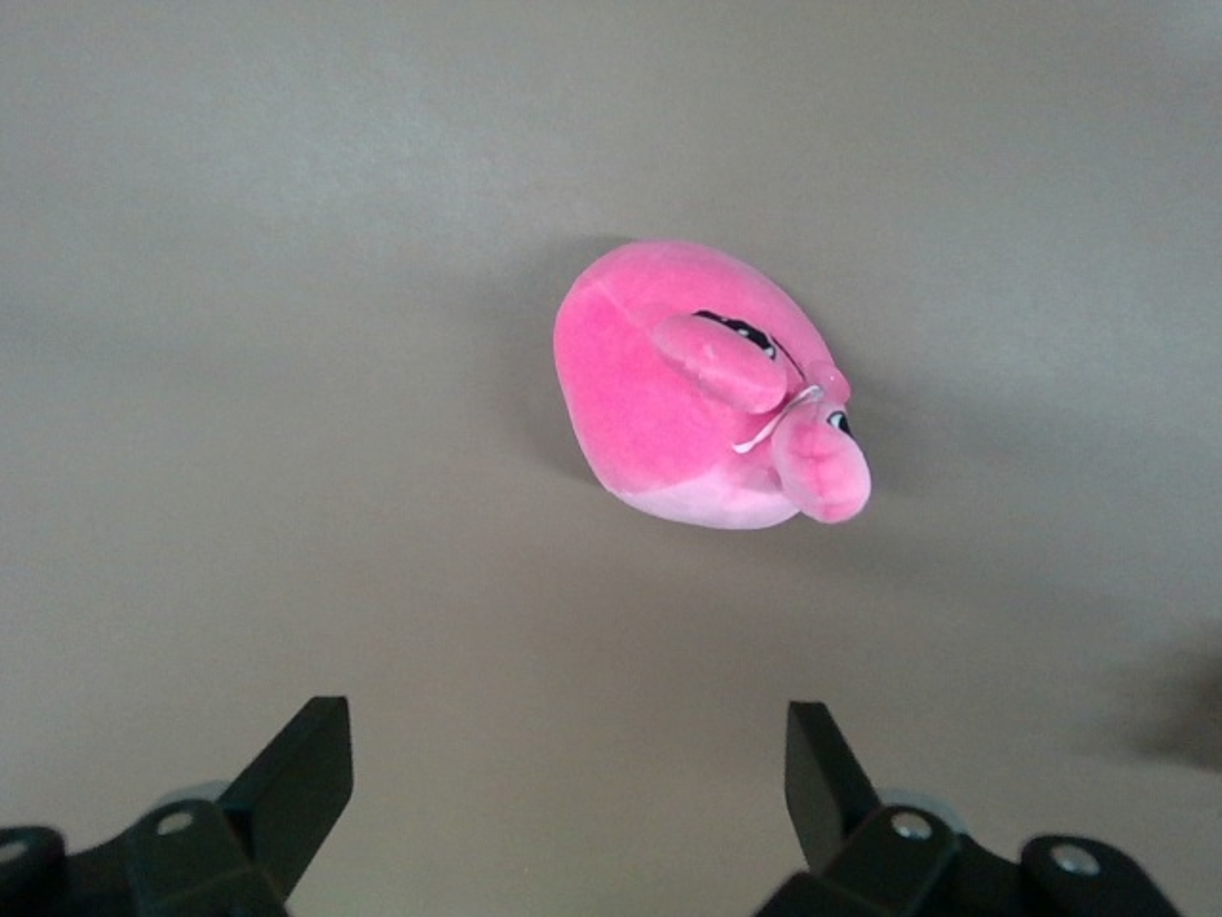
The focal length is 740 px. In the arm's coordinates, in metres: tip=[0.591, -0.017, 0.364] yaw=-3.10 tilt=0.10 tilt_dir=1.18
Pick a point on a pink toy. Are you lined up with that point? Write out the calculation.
Pink toy: pixel (707, 392)
Where the gripper would land: (617, 496)
Error right in the image ≈ 0.043 m
Error up in the image ≈ 0.064 m
Image right, in the arm's axes = (cos(yaw), sin(yaw)) = (cos(-3.10), sin(-3.10)) = (-0.999, -0.042)
Image up, in the arm's axes = (-sin(yaw), cos(yaw)) = (0.042, -0.999)
Move = error right × image right + error up × image up = 0.043 × (-0.999, -0.042) + 0.064 × (0.042, -0.999) = (-0.040, -0.066) m
Target = tip + move = (0.591, -0.017) + (-0.040, -0.066) = (0.551, -0.083) m
Length of the move = √((-0.040)² + (-0.066)²) = 0.077 m
Lined up (within 0.02 m)? 0.077 ≥ 0.02, so no
